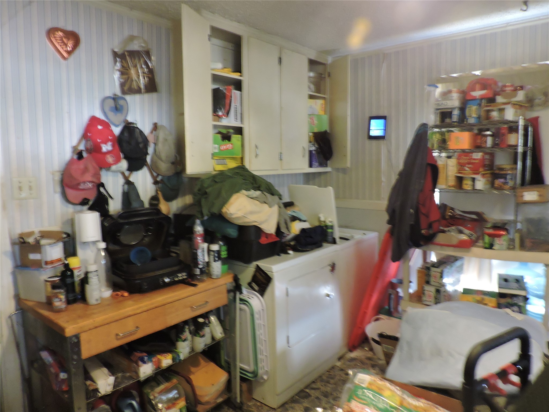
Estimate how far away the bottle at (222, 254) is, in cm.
230.9
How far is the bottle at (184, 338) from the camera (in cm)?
208.6
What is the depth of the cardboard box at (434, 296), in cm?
286.0
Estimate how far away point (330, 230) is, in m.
2.867
